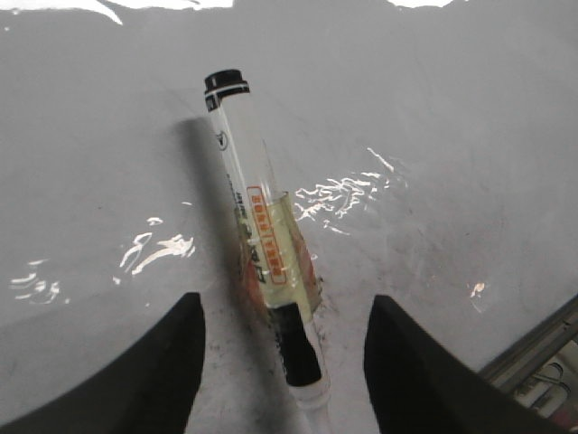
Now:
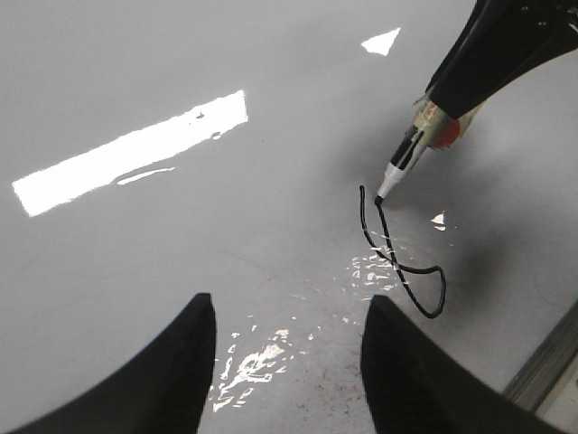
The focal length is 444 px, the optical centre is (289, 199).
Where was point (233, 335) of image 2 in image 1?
[155, 221]
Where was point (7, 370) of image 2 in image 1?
out of view
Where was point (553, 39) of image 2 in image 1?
moved
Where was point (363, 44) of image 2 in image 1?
out of view
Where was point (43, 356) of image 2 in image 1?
out of view
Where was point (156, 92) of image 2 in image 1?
out of view
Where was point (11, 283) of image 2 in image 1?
out of view
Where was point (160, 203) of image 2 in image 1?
out of view
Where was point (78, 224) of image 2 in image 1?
out of view
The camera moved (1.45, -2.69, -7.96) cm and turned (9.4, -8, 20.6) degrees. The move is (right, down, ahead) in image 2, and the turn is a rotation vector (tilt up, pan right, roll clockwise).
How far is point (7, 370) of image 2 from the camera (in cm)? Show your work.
Match in image 1: out of view, so can't triangulate
Estimated depth ≈ 19.4 cm
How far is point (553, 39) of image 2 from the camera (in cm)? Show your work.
Match in image 1: it moved, so can't triangulate
Estimated depth ≈ 21.9 cm
